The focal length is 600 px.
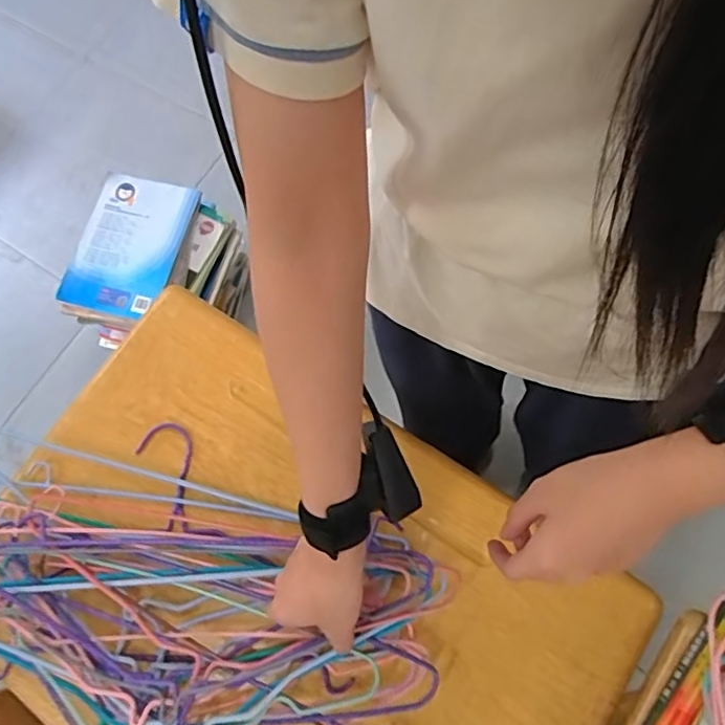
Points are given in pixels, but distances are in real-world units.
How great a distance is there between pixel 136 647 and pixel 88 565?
89mm

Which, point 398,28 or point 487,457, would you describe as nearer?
point 398,28

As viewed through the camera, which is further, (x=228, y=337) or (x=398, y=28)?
(x=228, y=337)

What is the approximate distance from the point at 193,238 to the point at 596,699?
999 mm

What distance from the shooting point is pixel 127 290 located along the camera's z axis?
1128 mm

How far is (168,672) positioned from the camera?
0.543m

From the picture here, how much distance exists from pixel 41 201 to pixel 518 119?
168.1cm

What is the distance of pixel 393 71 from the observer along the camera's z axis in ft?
0.750

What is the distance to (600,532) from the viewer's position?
362 mm

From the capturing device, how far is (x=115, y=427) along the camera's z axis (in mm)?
614

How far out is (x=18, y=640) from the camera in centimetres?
51.2

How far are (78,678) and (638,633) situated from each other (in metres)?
0.471

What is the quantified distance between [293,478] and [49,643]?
9.93 inches

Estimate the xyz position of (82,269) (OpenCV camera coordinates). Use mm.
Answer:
(-546, -180, 1142)

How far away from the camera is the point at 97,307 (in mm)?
1111

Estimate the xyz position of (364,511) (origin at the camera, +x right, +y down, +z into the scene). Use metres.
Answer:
(0.001, 0.101, 0.409)

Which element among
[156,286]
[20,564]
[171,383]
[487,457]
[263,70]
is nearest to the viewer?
[263,70]

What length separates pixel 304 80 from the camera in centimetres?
23.5

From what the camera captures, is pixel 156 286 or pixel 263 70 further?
pixel 156 286

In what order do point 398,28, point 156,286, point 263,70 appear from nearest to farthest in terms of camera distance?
point 398,28 < point 263,70 < point 156,286

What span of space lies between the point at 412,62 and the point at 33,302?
1.551 metres

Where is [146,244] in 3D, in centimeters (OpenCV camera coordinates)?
(-42.8, -23.3, 116.4)

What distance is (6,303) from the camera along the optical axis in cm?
148.6
